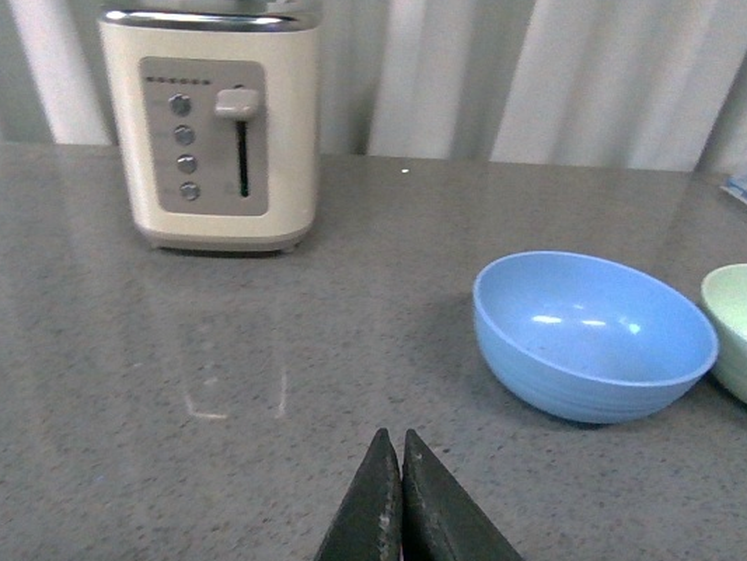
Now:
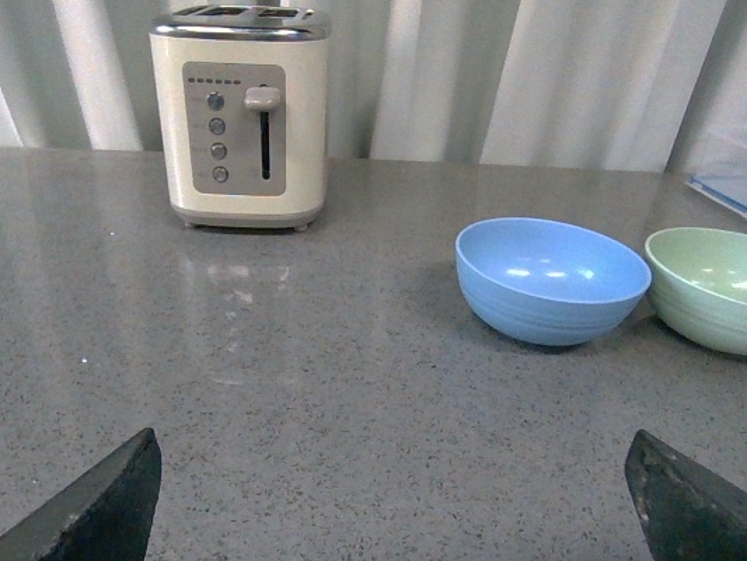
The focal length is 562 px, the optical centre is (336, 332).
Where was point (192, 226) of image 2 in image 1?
[160, 248]
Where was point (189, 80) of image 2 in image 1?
[149, 79]
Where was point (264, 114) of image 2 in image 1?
[240, 122]
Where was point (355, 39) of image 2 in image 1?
[351, 20]
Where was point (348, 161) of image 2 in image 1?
[343, 159]
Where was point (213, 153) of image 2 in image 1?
[180, 167]
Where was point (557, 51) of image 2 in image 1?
[581, 35]
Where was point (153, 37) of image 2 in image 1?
[104, 25]
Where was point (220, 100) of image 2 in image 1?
[187, 104]
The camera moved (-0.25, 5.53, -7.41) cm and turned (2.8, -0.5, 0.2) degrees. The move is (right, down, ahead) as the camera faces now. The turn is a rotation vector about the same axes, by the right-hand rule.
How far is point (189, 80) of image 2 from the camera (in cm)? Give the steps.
Match in image 1: (149, 79)
Lens distortion: small
Corrected for the turn = (149, 79) rotated by (-2.8, 0.5, -0.2) degrees = (157, 113)
Shift in y = 113 - 80 = 33 px
Pixels from centre = 113 - 332 = -219 px
Depth = (focal length * move down - pixels from centre * move ahead) / shift = (562 * 5.53 - (-219) * (-7.41)) / 33 = (3107.86 - 1622.79) / 33 = 1485.07 / 33 = 45.0 cm
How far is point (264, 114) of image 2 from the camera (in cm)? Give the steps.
Match in image 1: (240, 122)
Lens distortion: small
Corrected for the turn = (240, 122) rotated by (-2.8, 0.5, -0.2) degrees = (246, 153)
Shift in y = 153 - 114 = 39 px
Pixels from centre = 153 - 332 = -179 px
Depth = (focal length * move down - pixels from centre * move ahead) / shift = (562 * 5.53 - (-179) * (-7.41)) / 39 = (3107.86 - 1326.39) / 39 = 1781.47 / 39 = 45.7 cm
